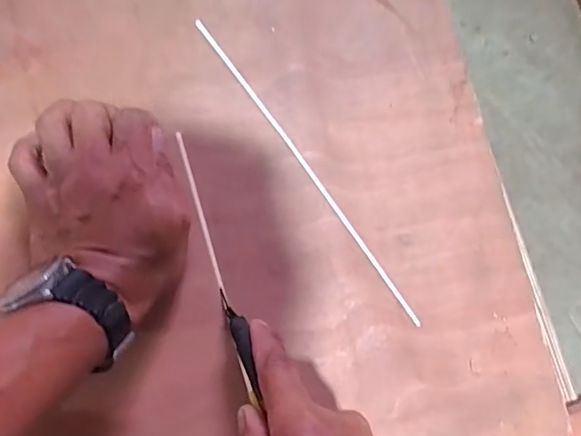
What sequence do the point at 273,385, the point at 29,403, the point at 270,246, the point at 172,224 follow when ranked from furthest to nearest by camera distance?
the point at 270,246 > the point at 172,224 > the point at 273,385 > the point at 29,403

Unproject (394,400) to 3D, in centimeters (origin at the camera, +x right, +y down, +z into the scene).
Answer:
(7.6, 13.4, 37.2)

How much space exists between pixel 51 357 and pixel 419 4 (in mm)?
368

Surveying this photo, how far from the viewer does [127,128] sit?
12.47 inches

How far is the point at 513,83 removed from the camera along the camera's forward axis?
63.8cm

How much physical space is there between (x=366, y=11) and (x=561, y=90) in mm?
377

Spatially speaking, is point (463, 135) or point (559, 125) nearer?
point (463, 135)

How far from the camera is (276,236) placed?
37.6 centimetres

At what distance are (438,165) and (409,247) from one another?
69 millimetres

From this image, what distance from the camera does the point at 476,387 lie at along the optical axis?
382 millimetres

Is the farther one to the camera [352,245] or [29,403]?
[352,245]

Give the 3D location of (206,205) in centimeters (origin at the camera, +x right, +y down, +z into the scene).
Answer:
(-6.2, -0.9, 37.2)

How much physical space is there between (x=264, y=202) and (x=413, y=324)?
0.474 feet

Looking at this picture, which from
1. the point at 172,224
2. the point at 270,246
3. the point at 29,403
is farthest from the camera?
the point at 270,246

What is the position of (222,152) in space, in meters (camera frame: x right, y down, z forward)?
(-0.051, -0.049, 0.378)

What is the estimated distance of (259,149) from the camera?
380 millimetres

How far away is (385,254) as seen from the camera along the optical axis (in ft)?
1.270

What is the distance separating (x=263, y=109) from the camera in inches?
15.14

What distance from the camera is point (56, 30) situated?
374 mm

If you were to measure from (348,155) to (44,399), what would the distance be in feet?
0.857

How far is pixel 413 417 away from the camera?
1.228 feet

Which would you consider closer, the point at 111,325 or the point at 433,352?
the point at 111,325

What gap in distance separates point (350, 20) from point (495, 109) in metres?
0.313
